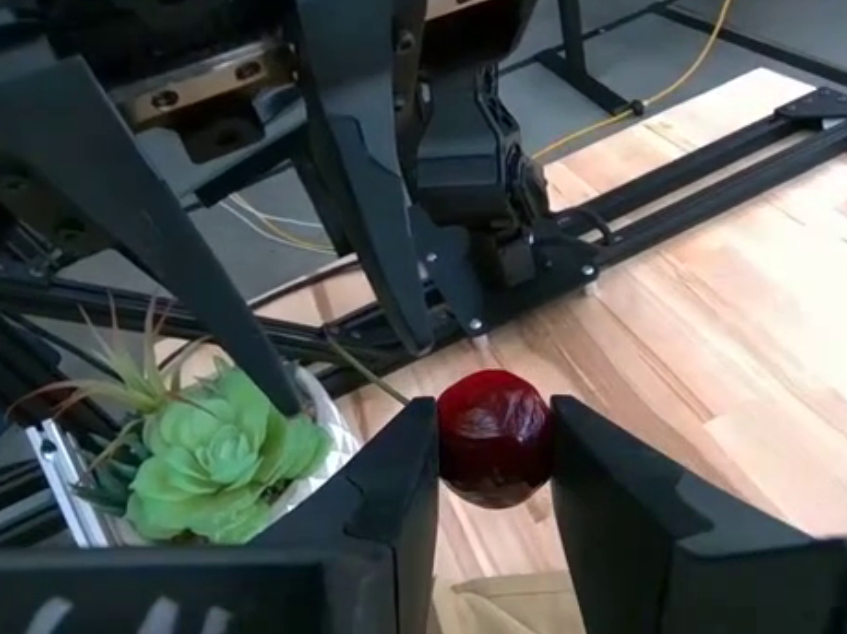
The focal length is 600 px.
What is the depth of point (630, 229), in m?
0.54
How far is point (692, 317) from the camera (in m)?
0.47
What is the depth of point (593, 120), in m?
2.45
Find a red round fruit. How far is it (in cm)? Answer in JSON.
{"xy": [491, 435], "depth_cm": 9.8}
